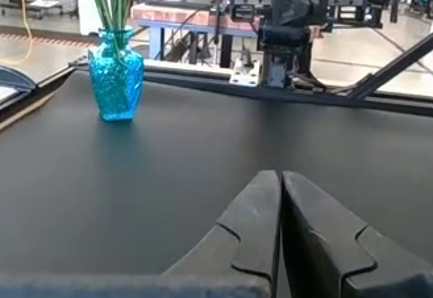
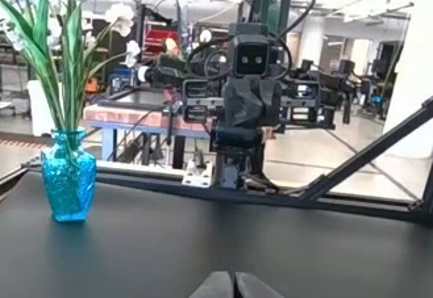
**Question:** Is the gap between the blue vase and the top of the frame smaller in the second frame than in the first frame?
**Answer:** no

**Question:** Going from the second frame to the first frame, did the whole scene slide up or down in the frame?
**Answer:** up

